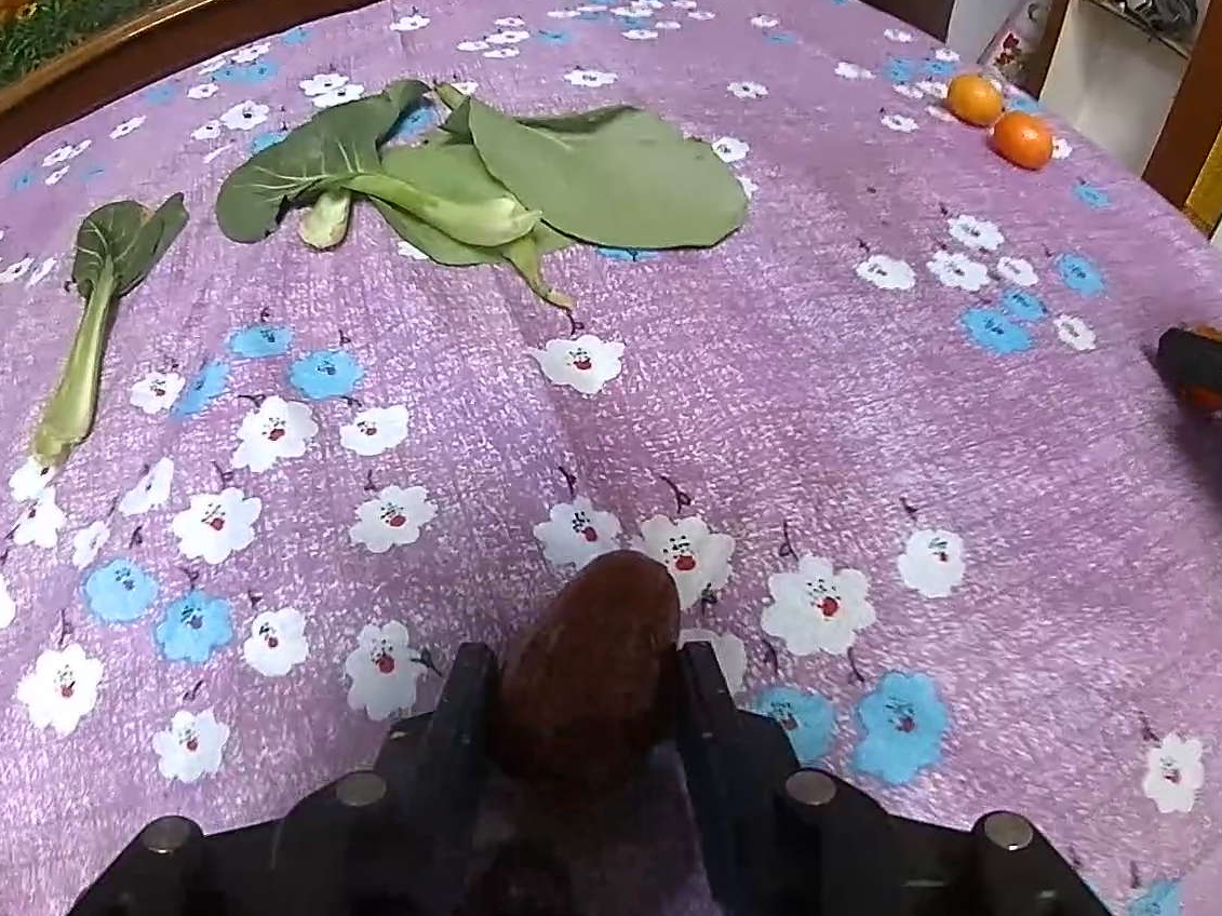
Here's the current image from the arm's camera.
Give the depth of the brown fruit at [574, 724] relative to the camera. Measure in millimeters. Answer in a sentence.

In this image, the depth of the brown fruit at [574, 724] is roughly 106 mm.

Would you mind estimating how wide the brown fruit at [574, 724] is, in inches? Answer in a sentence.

The width across the brown fruit at [574, 724] works out to 1.0 in.

